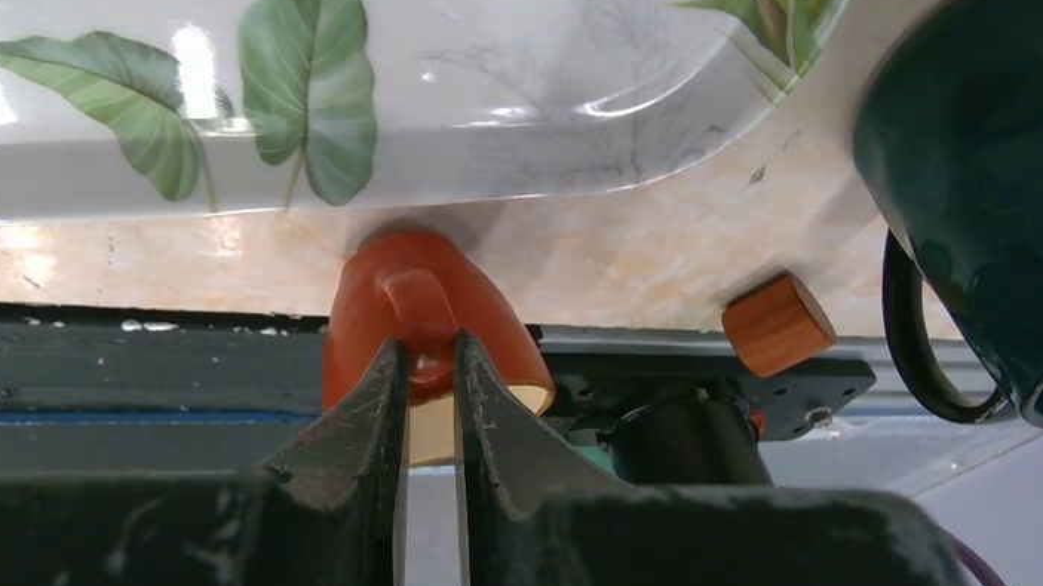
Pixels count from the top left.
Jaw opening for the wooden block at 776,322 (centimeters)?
It measures about 3 centimeters.
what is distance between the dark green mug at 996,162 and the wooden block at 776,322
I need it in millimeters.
Close to 104 millimeters.
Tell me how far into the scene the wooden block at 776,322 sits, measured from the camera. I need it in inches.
Maybe 9 inches.
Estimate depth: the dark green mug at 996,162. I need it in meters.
About 0.14 meters from the camera.
